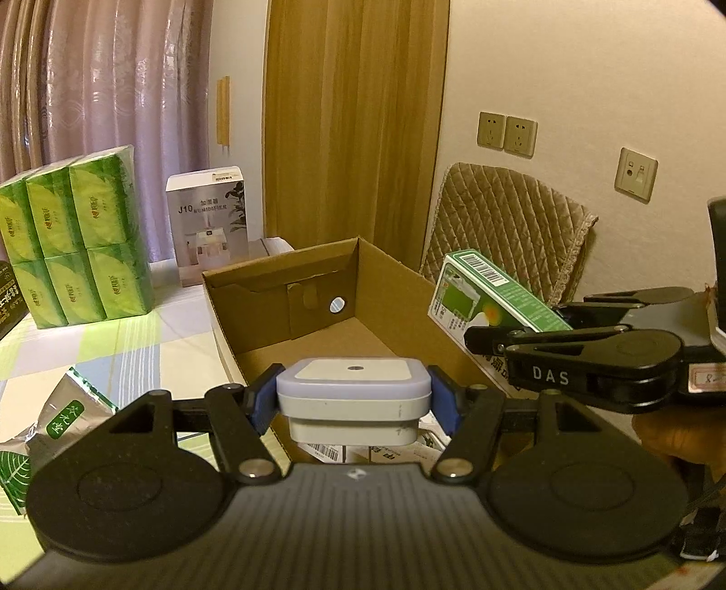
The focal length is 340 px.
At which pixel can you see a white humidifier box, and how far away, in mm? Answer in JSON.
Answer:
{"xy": [209, 232], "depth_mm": 524}

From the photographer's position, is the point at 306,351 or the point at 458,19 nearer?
the point at 306,351

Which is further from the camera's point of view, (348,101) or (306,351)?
(348,101)

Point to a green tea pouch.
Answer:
[55,418]

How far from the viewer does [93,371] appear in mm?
353

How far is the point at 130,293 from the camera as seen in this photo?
44.6cm

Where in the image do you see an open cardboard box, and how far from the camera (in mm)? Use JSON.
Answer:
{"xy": [390, 291], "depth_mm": 417}

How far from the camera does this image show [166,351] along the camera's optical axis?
411 millimetres

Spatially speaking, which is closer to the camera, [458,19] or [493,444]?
[493,444]

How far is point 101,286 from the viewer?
1.380 ft

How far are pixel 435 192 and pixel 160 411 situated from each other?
974 millimetres

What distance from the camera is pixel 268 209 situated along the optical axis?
71.6 cm

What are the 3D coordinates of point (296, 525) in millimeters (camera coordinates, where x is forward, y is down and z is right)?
(45, 39, -10)

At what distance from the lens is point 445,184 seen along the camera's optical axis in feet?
2.73

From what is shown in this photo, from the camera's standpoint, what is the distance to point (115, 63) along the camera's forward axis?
0.86 m

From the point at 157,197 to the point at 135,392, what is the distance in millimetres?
1170

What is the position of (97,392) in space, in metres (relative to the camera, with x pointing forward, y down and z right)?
(0.300, 0.122, -0.306)

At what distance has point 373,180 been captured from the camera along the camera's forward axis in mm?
834

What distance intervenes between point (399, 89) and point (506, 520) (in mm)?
883

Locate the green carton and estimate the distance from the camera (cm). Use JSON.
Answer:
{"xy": [490, 291], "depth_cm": 20.5}

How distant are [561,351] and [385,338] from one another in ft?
1.08
